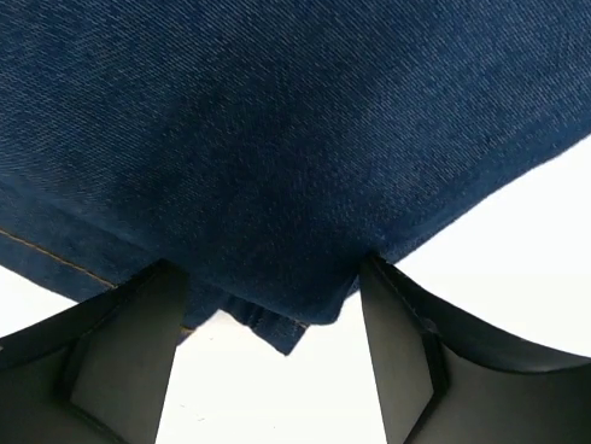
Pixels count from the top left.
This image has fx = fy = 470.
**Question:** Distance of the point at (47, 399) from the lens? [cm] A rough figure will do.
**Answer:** 7 centimeters

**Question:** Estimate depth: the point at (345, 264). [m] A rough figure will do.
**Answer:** 0.14 meters

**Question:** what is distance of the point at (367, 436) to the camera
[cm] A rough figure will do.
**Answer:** 24 centimeters

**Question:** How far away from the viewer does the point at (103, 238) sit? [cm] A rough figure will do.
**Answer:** 14 centimeters

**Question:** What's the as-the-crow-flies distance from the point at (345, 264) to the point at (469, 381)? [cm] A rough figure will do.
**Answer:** 8 centimeters

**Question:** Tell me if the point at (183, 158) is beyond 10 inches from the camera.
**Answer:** no

